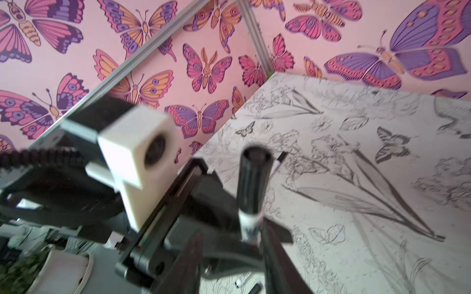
For the tool to point directly at the black cap at (249, 205), does it move up or down in the camera picture? Answer in a sentence.

In the camera picture, the jaws need to travel toward the black cap at (249, 205) by going up.

How big is the sideways gap from the hand to the black cap at (249, 205), and which way? Answer in a sentence.

The side offset from the fingertips to the black cap at (249, 205) works out to 0.4 inches to the right.

